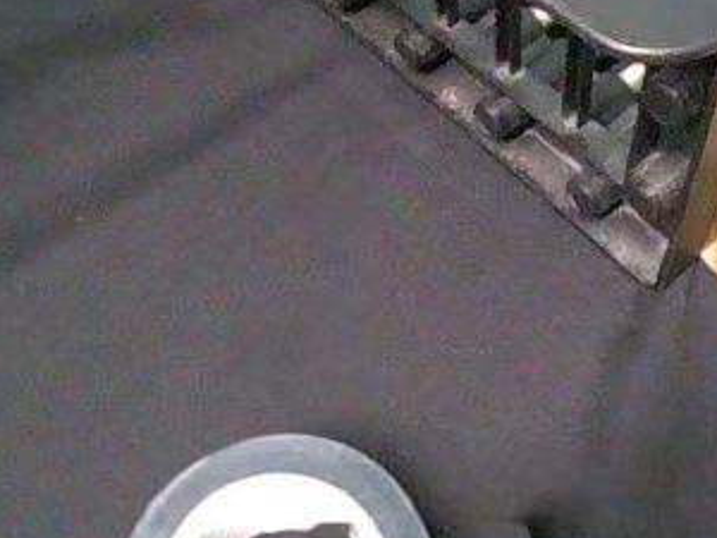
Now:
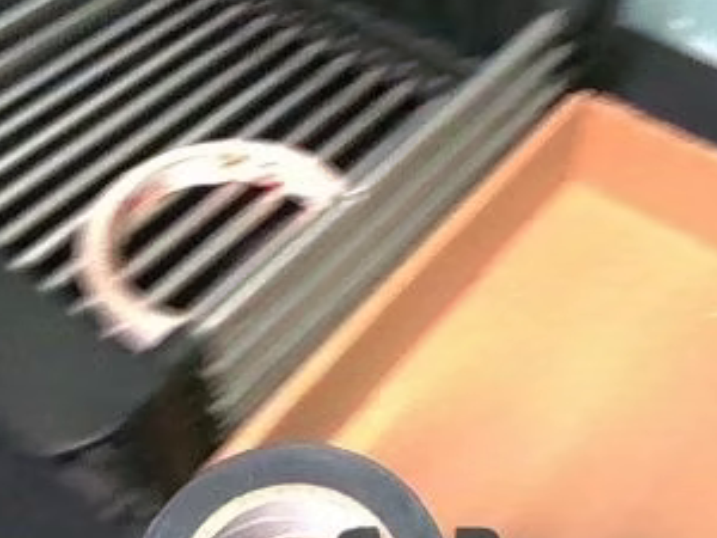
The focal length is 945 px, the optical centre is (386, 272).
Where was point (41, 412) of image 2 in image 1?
[611, 8]
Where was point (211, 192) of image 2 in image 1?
out of view
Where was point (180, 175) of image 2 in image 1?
out of view
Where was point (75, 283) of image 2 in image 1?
out of view
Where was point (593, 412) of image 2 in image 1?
out of view
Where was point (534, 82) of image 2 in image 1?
out of view
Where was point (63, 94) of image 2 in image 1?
out of view
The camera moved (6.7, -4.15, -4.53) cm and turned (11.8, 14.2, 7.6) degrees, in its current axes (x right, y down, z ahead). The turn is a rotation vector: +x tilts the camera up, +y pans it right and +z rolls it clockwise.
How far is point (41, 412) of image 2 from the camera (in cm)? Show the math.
Same point in image 1: (611, 8)
Lens distortion: small
Corrected for the turn = (611, 8) rotated by (-11.8, -14.2, -7.6) degrees = (347, 203)
Parallax in x = 347 - 41 = 306 px
Pixels from centre = 347 - 386 = -39 px
Depth = (focal length * move right - pixels from centre * move ahead) / parallax = (945 * 6.7 - (-39) * (-4.53)) / 306 = (6331.5 - 176.67) / 306 = 6154.83 / 306 = 20.1 cm
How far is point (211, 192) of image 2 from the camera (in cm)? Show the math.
Same point in image 1: out of view, so can't triangulate
Estimated depth: about 35.9 cm
